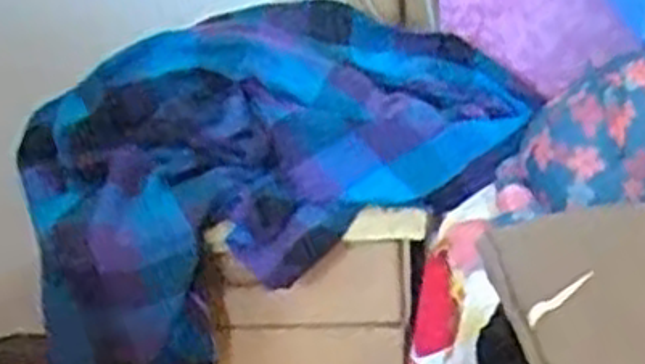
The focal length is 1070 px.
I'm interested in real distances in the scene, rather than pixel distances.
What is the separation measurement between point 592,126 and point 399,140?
22.2 centimetres

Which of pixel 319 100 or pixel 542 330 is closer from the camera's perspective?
pixel 542 330

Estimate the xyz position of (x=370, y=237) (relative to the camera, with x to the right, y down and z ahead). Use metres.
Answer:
(0.051, 0.058, 1.120)

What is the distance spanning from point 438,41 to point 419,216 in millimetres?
200

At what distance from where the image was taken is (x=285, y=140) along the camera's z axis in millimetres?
1156

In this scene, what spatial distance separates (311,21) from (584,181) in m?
0.361

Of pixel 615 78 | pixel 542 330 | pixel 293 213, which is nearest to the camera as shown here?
pixel 542 330

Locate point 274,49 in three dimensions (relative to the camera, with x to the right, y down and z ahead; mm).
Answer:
(-51, -141, 1158)

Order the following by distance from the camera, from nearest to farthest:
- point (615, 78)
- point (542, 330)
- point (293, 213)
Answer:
point (542, 330)
point (615, 78)
point (293, 213)

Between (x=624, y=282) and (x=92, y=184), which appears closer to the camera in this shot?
(x=624, y=282)

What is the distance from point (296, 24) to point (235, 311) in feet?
1.046

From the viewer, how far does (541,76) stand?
4.076 ft

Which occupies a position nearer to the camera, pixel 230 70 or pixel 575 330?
pixel 575 330

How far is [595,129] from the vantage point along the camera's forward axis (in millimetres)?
980

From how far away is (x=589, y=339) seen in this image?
0.748 metres

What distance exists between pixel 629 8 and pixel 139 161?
58.9 centimetres

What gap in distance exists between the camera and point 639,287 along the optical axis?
0.777 meters

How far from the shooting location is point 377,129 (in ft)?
3.784

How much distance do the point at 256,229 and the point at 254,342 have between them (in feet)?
0.496

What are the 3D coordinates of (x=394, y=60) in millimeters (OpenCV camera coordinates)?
(80, -133, 1182)

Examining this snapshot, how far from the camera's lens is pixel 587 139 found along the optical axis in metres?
0.977

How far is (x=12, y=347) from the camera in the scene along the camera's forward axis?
1732mm

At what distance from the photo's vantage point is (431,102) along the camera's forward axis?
1167mm
